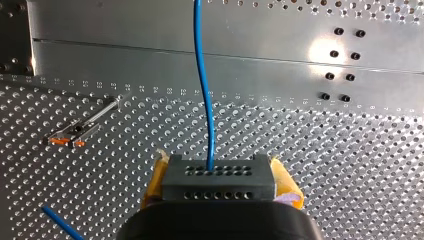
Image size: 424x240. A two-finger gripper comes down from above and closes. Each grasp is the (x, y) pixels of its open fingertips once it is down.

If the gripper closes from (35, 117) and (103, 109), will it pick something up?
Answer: No

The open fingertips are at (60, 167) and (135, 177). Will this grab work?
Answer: No

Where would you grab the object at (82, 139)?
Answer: [[34, 126], [113, 138]]

